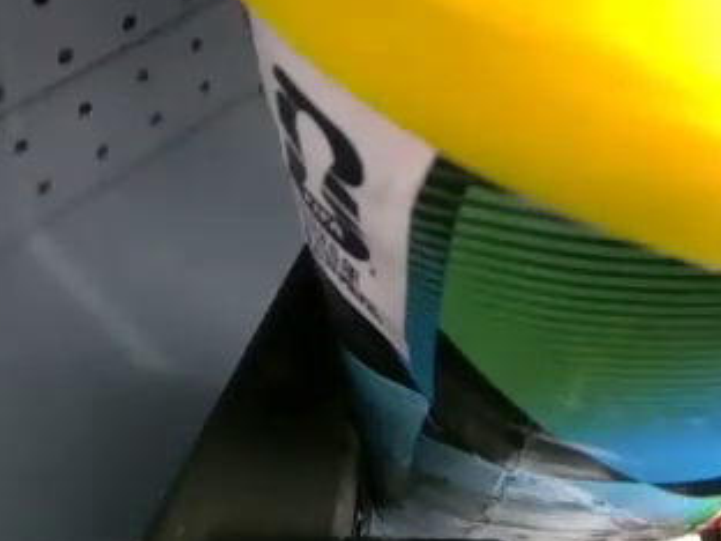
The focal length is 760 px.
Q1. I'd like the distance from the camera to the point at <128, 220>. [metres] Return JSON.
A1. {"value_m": 0.289}

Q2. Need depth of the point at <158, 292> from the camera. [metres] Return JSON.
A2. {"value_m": 0.277}

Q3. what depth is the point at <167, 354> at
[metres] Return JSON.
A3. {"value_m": 0.267}

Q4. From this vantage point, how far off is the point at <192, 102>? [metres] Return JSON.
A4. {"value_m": 0.304}

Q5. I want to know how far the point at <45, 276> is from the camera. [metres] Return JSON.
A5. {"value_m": 0.274}

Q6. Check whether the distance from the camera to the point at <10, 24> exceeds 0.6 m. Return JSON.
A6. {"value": false}

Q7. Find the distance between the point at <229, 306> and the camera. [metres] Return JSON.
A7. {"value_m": 0.281}

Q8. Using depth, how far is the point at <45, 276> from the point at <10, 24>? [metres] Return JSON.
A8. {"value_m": 0.084}

